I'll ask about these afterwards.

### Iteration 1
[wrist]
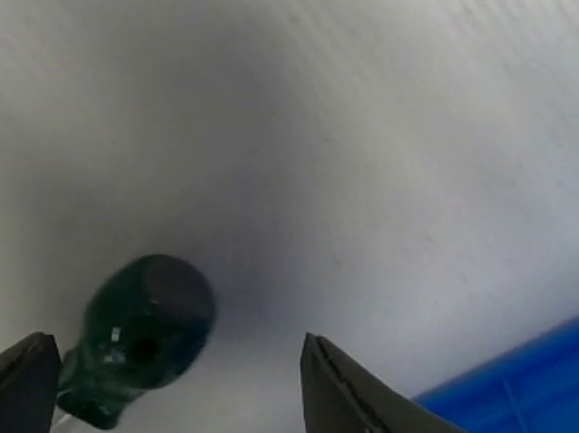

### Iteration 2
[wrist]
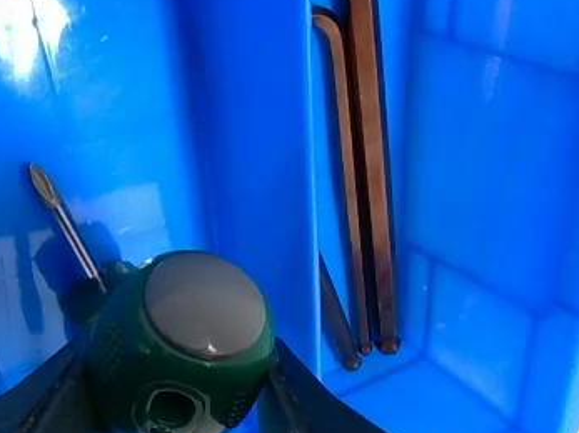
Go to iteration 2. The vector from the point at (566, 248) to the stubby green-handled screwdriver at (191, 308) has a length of 130 mm.
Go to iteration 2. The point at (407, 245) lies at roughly 264 mm from the camera.
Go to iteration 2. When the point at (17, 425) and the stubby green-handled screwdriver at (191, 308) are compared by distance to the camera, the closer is the point at (17, 425).
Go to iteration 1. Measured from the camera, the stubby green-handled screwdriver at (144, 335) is 166 mm away.
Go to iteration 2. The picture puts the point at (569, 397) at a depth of 219 mm.
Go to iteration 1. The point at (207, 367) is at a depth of 210 mm.
